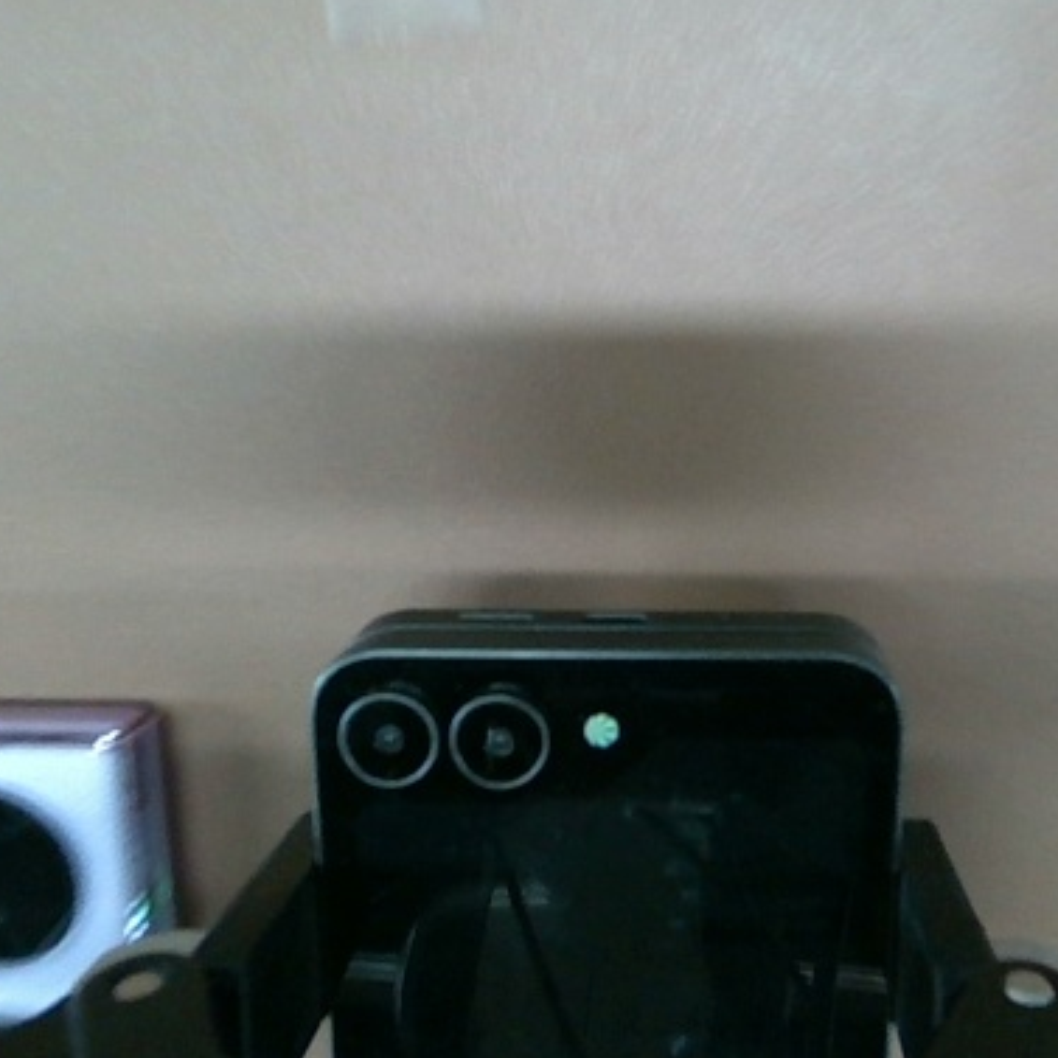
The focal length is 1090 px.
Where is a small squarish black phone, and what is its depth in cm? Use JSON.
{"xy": [610, 829], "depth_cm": 13.6}
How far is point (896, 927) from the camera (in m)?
0.136
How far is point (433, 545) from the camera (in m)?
0.176
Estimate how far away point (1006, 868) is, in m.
0.187
